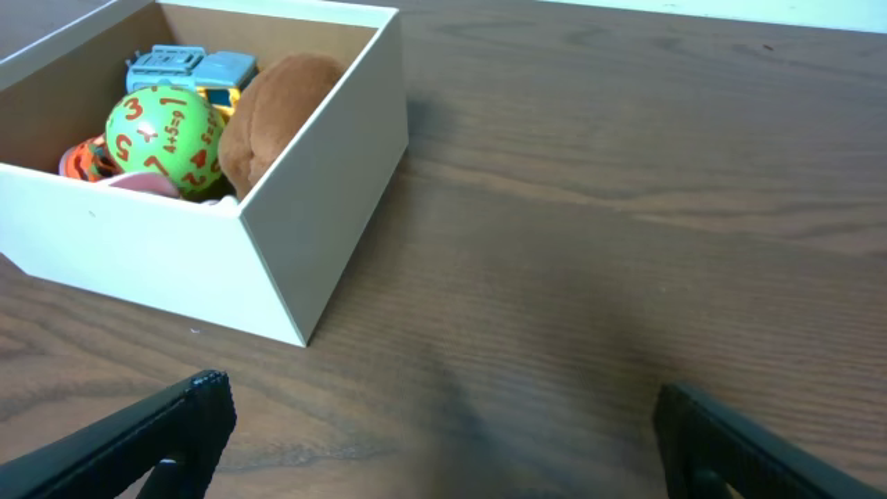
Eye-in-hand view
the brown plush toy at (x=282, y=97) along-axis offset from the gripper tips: 7 in
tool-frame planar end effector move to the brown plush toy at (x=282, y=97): left 3 in, then up 2 in
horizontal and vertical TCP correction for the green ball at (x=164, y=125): left 6 in, then up 1 in
